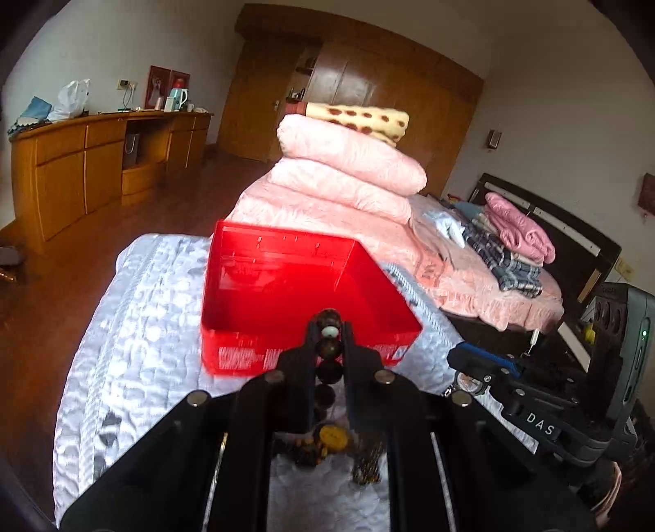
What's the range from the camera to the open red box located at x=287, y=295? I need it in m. 0.376 m.
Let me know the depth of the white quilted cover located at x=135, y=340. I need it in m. 0.210 m.
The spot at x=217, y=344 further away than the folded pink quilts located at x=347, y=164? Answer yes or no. No.
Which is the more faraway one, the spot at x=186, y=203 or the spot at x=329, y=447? The spot at x=186, y=203.
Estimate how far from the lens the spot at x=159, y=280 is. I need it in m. 0.298 m.
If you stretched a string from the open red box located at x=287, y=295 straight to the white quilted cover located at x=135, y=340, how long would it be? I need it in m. 0.228 m.
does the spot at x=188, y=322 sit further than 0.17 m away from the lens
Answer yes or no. Yes.
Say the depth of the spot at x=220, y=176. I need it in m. 2.470 m.
